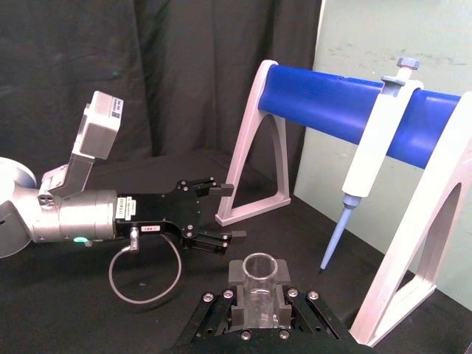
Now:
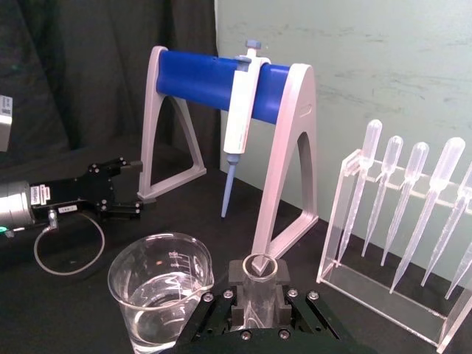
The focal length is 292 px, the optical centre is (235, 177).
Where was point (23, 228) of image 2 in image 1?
[102, 240]
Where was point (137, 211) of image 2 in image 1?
[224, 244]
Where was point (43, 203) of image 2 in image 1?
[128, 218]
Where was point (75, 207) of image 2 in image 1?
[158, 228]
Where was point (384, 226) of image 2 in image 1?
out of view
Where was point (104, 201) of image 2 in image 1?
[190, 227]
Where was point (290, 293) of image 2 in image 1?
on the gripper
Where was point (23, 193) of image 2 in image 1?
[110, 204]
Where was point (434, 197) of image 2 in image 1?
out of view
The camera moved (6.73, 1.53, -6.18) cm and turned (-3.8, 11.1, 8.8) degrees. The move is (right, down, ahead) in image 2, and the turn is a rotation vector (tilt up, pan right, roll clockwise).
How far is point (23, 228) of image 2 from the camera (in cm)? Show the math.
Match in image 1: (102, 240)
Lens distortion: small
Corrected for the turn = (102, 240) rotated by (3.8, -11.1, -8.8) degrees = (41, 252)
Shift in y = 252 - 228 = 24 px
Pixels from centre = 252 - 177 = 75 px
Depth = (focal length · move down - pixels from centre · move ahead) / shift = (292 · 1.53 - 75 · (-6.18)) / 24 = (446.76 - (-463.5)) / 24 = 910.26 / 24 = 37.9 cm
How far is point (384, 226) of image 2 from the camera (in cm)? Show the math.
Match in image 1: out of view, so can't triangulate
Depth by eye ≈ 77.6 cm
